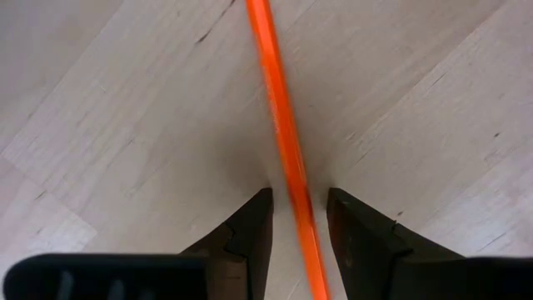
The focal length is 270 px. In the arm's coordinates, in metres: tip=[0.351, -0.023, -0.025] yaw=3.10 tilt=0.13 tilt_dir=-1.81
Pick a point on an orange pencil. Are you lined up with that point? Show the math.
Orange pencil: at (283, 142)
Spot straight below the gripper: (293, 199)
Error right in the picture ~ -0.005 m
Error up in the picture ~ 0.027 m
Picture right, in the arm's axes = (cos(yaw), sin(yaw)) = (cos(3.10), sin(3.10)) = (-0.999, 0.042)
Picture up, in the arm's axes = (-sin(yaw), cos(yaw)) = (-0.042, -0.999)
Move = error right * picture right + error up * picture up = -0.005 * (-0.999, 0.042) + 0.027 * (-0.042, -0.999) = (0.004, -0.027) m
Target = tip + move = (0.351, -0.023) + (0.004, -0.027) = (0.355, -0.050) m
Length of the move = sqrt(0.004**2 + (-0.027)**2) = 0.027 m
Lined up (within 0.02 m)? 0.027 >= 0.02, so no
